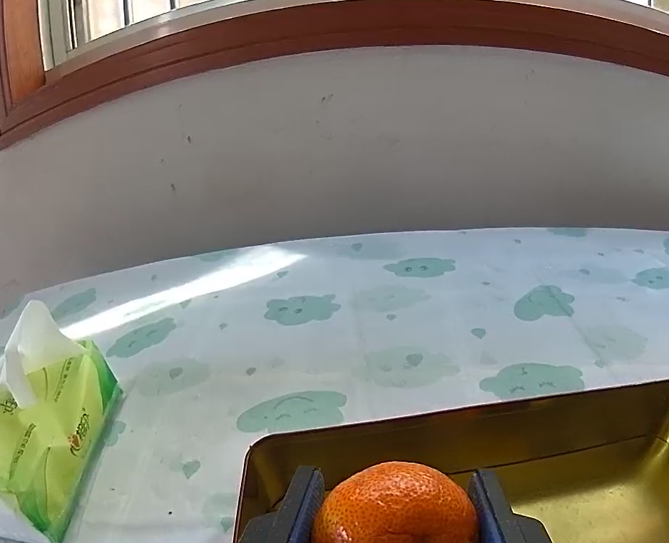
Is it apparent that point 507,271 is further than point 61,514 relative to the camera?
Yes

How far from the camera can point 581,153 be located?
21.08 inches

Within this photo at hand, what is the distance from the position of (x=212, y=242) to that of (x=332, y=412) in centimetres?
44.0

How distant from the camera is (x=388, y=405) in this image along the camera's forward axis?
260mm

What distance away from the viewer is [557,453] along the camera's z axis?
0.654 ft

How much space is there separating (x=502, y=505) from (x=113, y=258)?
2.310ft

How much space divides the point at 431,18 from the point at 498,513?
1.810 ft

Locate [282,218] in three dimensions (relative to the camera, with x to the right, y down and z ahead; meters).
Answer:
(-0.073, -0.076, 0.618)

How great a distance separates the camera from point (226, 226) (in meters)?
0.63

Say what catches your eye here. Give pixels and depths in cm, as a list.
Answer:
- mandarin [394,538]: 7.9 cm
- cloud-print tablecloth [393,324]: 33.9 cm
- green tissue pack [33,445]: 19.5 cm
- gold tin tray [535,424]: 18.9 cm

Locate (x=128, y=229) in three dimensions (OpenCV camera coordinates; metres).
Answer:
(-0.322, -0.078, 0.637)

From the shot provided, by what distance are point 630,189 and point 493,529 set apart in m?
0.64

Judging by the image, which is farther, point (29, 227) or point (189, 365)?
point (29, 227)

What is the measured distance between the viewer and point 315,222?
2.027 feet

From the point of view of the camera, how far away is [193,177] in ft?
1.97

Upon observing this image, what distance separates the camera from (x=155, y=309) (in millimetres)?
412

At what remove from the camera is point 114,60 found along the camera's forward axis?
51.6 cm

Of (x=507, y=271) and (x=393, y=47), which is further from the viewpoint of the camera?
(x=393, y=47)
